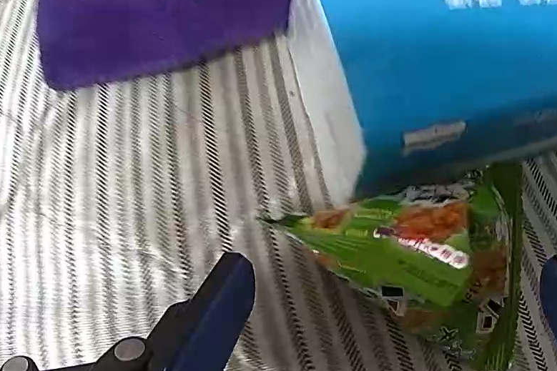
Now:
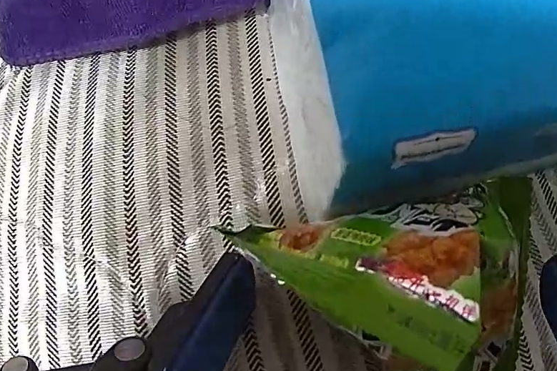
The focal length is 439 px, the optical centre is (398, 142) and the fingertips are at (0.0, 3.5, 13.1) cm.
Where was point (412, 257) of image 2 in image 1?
[416, 223]
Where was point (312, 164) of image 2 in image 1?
[336, 159]
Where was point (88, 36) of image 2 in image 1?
[127, 62]
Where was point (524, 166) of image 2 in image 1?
[514, 153]
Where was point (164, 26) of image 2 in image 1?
[195, 51]
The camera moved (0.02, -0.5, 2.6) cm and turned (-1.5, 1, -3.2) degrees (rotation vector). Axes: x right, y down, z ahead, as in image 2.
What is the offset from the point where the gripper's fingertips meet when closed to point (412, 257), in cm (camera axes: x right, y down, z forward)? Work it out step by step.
Same point in image 1: (416, 223)
Lens distortion: small
Corrected for the turn = (416, 223) rotated by (1.5, -1, 3.2) degrees = (404, 212)
Shift in y = 212 − 257 = -45 px
Pixels from centre = 212 − 142 = 70 px
Depth = (focal length × move down − pixels from centre × move ahead) ÷ shift = (439 × (-0.5) − 70 × 2.6) ÷ (-45) = (-219.5 − 182) ÷ (-45) = -401.5 ÷ (-45) = 8.9 cm
Right of the camera = (x − centre x) × depth ÷ focal length = (412 − 398) × 8.9 ÷ 439 = 0.3 cm
Down from the camera = (y − centre y) × depth ÷ focal length = (257 − 142) × 8.9 ÷ 439 = 2.3 cm
From the fingertips = (right, down, depth) − fingertips = (0.3, 2.3, 8.9) − (0.0, 3.5, 13.1) = (0.3, -1.2, -4.2) cm
Between the fingers? no
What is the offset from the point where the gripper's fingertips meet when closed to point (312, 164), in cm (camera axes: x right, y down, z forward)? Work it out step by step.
Same point in image 1: (336, 159)
Lens distortion: small
Corrected for the turn = (336, 159) rotated by (1.5, -1, 3.2) degrees = (328, 144)
Shift in y = 144 − 164 = -20 px
Pixels from centre = 144 − 142 = 2 px
Depth = (focal length × move down − pixels from centre × move ahead) ÷ shift = (439 × (-0.5) − 2 × 2.6) ÷ (-20) = (-219.5 − 5.2) ÷ (-20) = -224.7 ÷ (-20) = 11.2 cm
Right of the camera = (x − centre x) × depth ÷ focal length = (312 − 398) × 11.2 ÷ 439 = -2.2 cm
Down from the camera = (y − centre y) × depth ÷ focal length = (164 − 142) × 11.2 ÷ 439 = 0.6 cm
From the fingertips = (right, down, depth) − fingertips = (-2.2, 0.6, 11.2) − (0.0, 3.5, 13.1) = (-2.2, -2.9, -1.9) cm
Between the fingers? no
